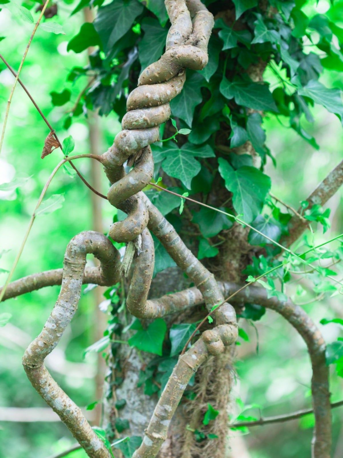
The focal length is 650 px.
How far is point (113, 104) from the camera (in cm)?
108.9
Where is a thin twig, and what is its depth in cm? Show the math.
Position in the image: (289, 208)
Edge pixels: (269, 193), (309, 223)
Span in the image = √((309 − 269)² + (223 − 193)²) = 50 px
Physical span ≈ 7.8 cm
Depth = focal length × physical span / span in the image = 650 × 7.8 / 50 = 101.4 cm
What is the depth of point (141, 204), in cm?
74.4
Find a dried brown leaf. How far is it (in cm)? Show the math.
Position in the image: (49, 144)
Edge pixels: (43, 158), (53, 132)
Span in the image = √((53 − 43)² + (158 − 132)²) = 28 px
Physical span ≈ 3.1 cm
Depth = focal length × physical span / span in the image = 650 × 3.1 / 28 = 72.0 cm
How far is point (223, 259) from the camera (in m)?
1.033
